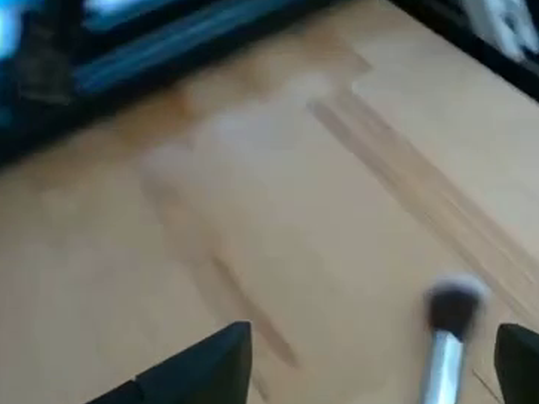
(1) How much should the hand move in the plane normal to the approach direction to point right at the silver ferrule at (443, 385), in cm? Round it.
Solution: Aligning the claw with the silver ferrule at (443, 385) in gripper coordinates takes 3 centimetres to the right and 5 centimetres down.
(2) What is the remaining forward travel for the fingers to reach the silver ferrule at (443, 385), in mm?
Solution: Approximately 54 millimetres.
